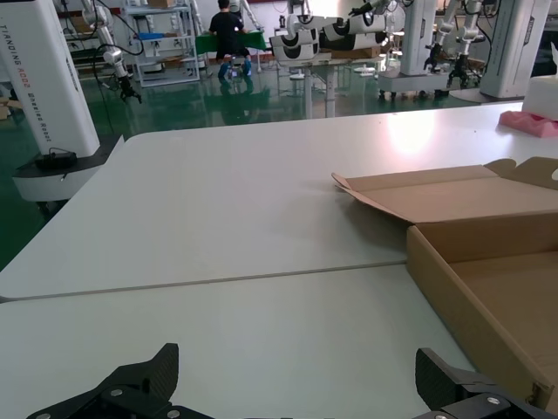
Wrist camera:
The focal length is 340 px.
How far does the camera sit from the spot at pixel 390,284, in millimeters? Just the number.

344

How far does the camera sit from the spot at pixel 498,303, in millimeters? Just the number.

305

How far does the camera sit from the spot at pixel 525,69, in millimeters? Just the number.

2911

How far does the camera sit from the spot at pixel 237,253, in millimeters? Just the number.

408

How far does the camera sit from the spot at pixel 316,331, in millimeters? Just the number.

301

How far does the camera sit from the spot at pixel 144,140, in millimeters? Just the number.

805

